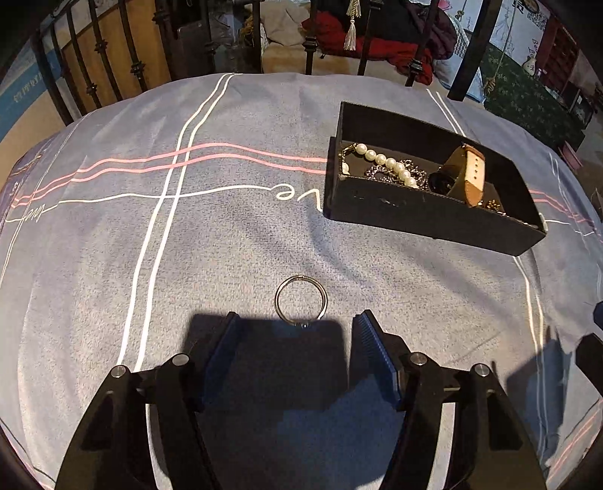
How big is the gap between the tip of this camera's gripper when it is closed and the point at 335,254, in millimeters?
41

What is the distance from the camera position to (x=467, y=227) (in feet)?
0.433

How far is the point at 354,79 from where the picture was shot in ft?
0.792

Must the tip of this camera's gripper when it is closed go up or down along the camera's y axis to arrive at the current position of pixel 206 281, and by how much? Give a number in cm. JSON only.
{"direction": "up", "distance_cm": 1.9}

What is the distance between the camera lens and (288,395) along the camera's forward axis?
0.101 meters

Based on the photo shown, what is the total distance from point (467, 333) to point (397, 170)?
0.440ft

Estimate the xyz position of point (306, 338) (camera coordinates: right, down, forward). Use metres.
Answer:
(0.003, 0.045, 0.117)

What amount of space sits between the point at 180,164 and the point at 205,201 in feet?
0.166

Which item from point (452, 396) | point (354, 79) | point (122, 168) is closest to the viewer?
point (452, 396)

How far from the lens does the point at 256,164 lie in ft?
0.536

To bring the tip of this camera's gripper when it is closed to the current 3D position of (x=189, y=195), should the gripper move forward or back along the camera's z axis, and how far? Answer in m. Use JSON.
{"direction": "forward", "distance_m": 0.019}

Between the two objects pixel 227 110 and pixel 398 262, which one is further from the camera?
pixel 227 110

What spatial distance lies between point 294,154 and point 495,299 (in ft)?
0.645

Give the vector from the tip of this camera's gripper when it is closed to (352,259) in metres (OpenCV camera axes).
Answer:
(0.032, -0.031, 0.008)

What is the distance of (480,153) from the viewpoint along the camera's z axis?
11.8cm

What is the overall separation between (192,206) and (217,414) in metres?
0.131

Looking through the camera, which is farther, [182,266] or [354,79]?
[354,79]

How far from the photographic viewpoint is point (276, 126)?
185 mm

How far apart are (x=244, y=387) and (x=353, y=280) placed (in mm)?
85

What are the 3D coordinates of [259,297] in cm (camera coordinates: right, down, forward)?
(-2.3, 2.4, 12.4)

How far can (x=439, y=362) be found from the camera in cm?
11.0

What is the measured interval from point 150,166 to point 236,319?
0.156 meters

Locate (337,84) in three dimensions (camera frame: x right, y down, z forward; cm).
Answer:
(4.5, -20.9, 22.7)

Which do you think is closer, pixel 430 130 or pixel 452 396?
pixel 452 396

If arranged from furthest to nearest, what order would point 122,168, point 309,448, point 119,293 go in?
point 122,168, point 119,293, point 309,448

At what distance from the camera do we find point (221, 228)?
0.140m

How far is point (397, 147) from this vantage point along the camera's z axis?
18.5 cm
